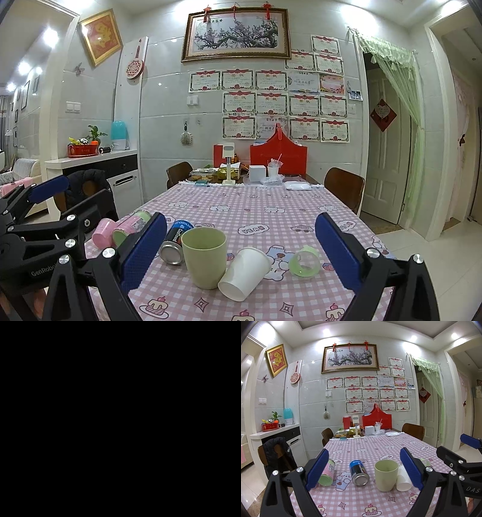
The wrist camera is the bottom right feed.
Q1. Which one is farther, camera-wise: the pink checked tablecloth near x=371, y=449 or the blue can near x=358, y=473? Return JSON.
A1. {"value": "pink checked tablecloth"}

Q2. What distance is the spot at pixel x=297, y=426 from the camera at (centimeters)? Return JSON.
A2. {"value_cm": 137.4}

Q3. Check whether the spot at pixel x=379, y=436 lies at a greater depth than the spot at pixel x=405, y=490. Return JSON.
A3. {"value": true}

